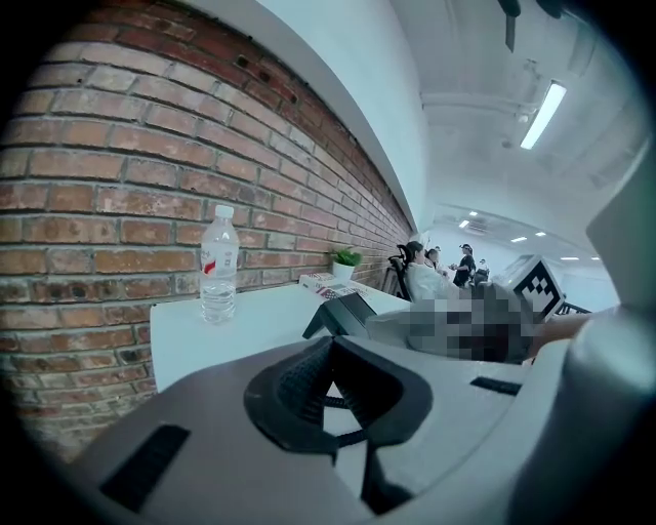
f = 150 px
1. Compute the norm of the vector from the telephone located at <338, 315> to the spot at pixel <276, 145>. In mm, please. Leave out the unit.
480
2. From this vantage point, how far off is the telephone located at <338, 315>, in mm? Leave out the unit.
254
3. Is the spot at pixel <393, 286> less than 3000 millimeters out from the lens? (Y/N)
Y
4. Please report the distance between the lens and the spot at pixel <297, 227>. In mm, please. Leave out the unit.
537
